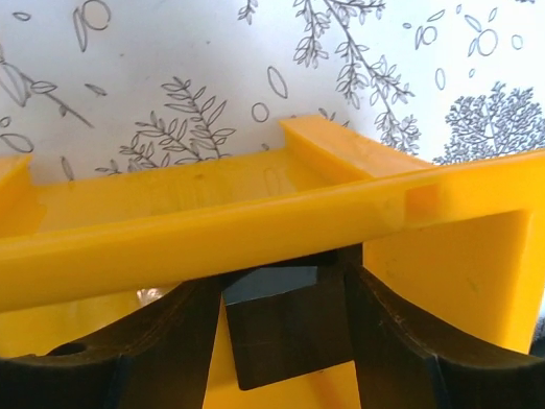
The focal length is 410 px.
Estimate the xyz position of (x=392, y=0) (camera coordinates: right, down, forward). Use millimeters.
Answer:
(40, -69, 138)

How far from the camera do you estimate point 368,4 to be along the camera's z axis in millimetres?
137

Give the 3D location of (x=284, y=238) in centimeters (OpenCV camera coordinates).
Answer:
(0.2, 0.6, 6.8)

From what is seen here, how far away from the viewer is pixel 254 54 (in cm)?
13.3

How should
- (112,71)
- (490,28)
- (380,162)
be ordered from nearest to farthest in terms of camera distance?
(380,162) → (112,71) → (490,28)

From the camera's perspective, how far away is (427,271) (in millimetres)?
118

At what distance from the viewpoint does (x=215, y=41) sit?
0.422ft

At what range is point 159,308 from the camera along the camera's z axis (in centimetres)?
10.0

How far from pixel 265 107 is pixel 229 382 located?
0.112 metres

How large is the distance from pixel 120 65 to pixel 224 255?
0.084 meters

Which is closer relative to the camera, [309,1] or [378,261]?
[309,1]

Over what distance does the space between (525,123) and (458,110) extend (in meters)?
0.035

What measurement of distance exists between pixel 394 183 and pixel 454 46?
0.349 feet

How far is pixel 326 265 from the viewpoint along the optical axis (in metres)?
0.157

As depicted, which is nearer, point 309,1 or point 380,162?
point 380,162

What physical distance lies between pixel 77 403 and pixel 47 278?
0.063ft

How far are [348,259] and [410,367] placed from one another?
0.295 ft

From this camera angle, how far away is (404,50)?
5.71 inches

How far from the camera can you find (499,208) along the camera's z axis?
0.256 feet

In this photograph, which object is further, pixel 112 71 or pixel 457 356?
pixel 112 71

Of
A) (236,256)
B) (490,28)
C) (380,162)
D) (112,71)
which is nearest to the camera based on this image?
(236,256)

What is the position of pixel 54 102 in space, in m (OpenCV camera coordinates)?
(-0.064, -0.030, 0.123)

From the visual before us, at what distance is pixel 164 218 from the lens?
0.212ft
